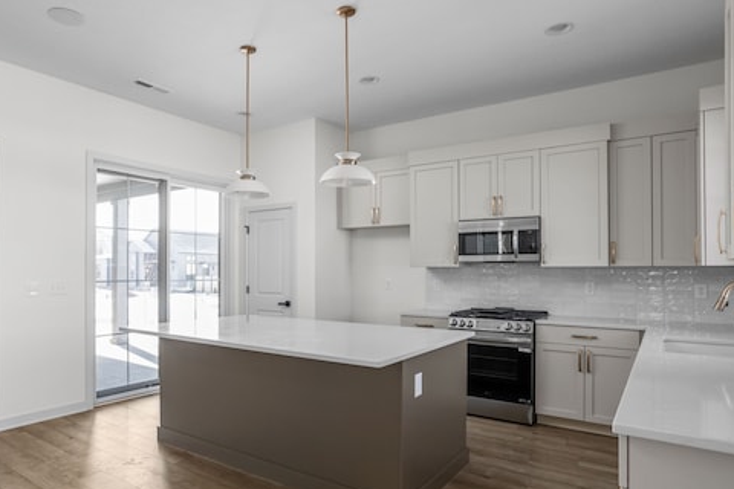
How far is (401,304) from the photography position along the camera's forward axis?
542 cm

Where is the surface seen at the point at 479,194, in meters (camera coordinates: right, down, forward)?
(1.01, -0.45, 4.65)

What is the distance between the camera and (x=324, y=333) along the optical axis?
309 centimetres

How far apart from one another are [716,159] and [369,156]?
3.26 m

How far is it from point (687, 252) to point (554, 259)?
36.0 inches

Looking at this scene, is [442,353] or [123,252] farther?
[123,252]

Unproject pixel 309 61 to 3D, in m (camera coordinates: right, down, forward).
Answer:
(-0.47, -1.44, 3.96)

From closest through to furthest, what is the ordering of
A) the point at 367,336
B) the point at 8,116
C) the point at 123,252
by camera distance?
1. the point at 367,336
2. the point at 8,116
3. the point at 123,252

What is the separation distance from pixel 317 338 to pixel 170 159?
3.18 metres

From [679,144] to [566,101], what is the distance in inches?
42.8

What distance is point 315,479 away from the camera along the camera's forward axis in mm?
2722

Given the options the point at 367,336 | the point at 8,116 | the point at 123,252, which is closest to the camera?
the point at 367,336

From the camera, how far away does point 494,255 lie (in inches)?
178

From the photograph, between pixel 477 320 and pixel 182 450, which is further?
pixel 477 320

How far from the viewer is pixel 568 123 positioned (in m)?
4.71

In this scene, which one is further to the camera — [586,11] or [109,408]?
[109,408]

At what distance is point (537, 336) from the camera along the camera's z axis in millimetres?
4157

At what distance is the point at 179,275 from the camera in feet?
17.0

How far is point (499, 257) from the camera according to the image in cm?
449

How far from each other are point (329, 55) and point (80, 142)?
2.37m

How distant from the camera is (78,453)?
320 centimetres

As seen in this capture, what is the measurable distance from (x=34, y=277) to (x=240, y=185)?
6.93 ft

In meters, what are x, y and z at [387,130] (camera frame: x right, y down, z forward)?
(0.21, -1.28, 5.69)
